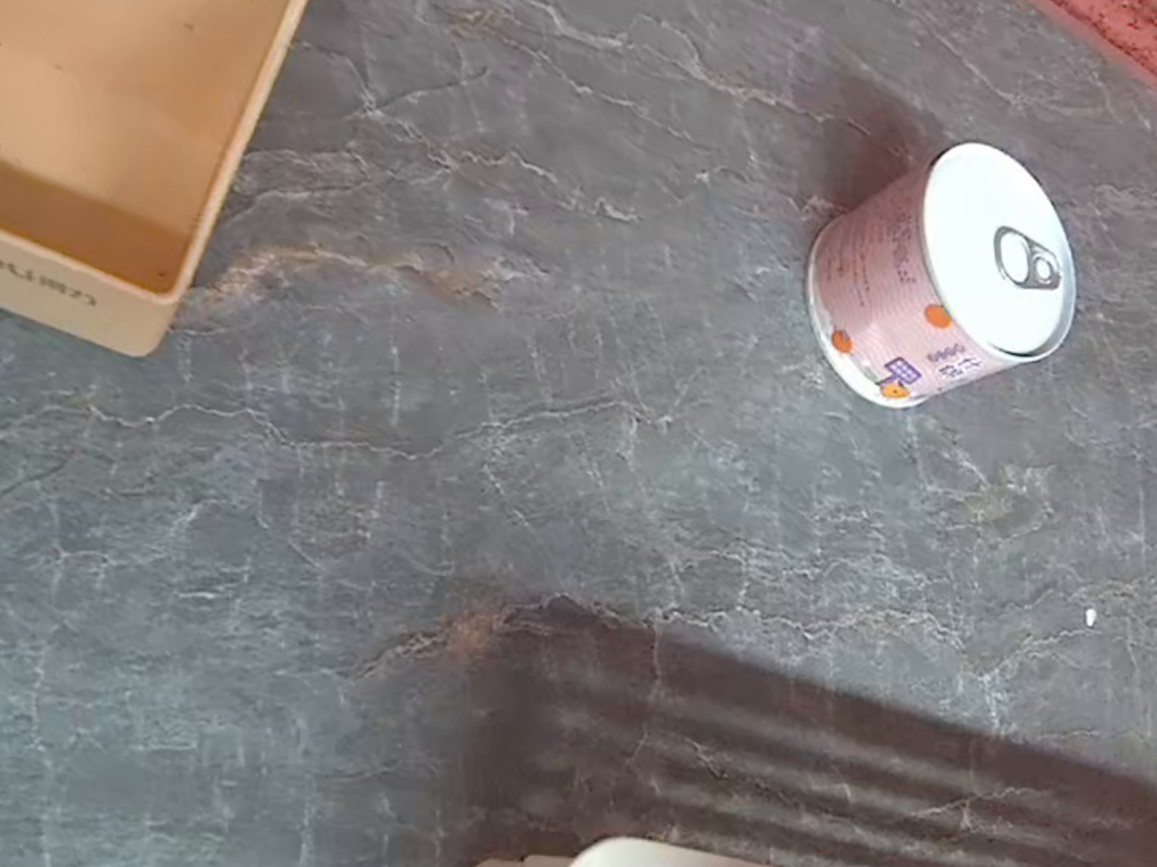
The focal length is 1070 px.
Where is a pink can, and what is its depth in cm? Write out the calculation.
Position in the image: (938, 282)
Endpoints: (820, 341), (1059, 221)
Size in pixels = sqrt((1059 - 820)**2 + (341 - 221)**2) = 267 px
Physical size ~ 9.6 cm
Distance from the camera = focal length * physical size / size in pixels = 1070 * 9.6 / 267 = 38.5 cm
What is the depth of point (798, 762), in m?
0.351
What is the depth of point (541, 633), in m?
0.317
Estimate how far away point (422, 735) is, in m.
0.292
